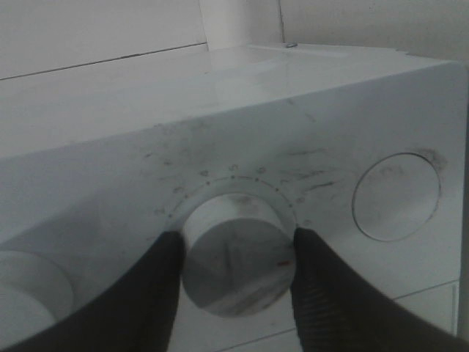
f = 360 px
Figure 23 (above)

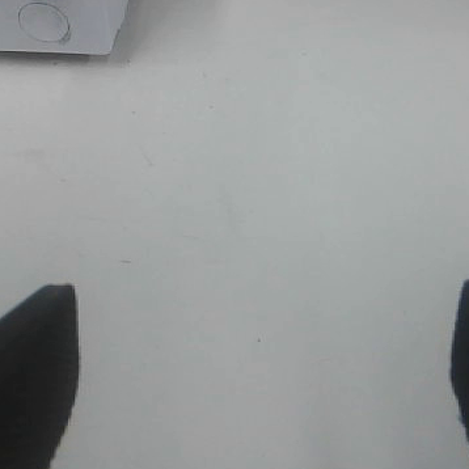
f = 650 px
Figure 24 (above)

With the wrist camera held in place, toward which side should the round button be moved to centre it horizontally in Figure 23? left
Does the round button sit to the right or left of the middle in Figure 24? left
